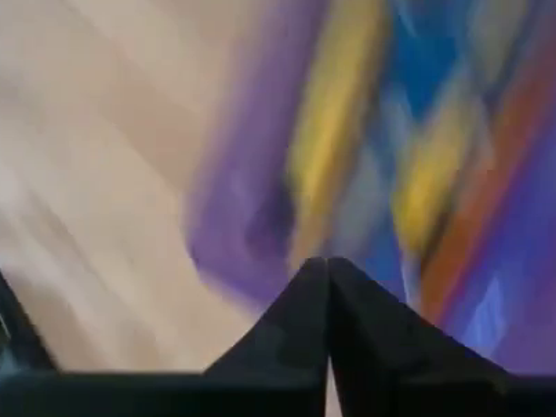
Question: What depth does the camera see pixel (x=71, y=209) at?
Answer: approximately 36.3 cm

Question: I'd like the distance from the camera to pixel (x=131, y=361).
Answer: approximately 32.3 cm

Question: depth of pixel (x=3, y=301) relative to pixel (x=204, y=178), how much more
Answer: approximately 9.6 cm

Question: Quick one: depth of pixel (x=326, y=217)?
Answer: approximately 23.8 cm

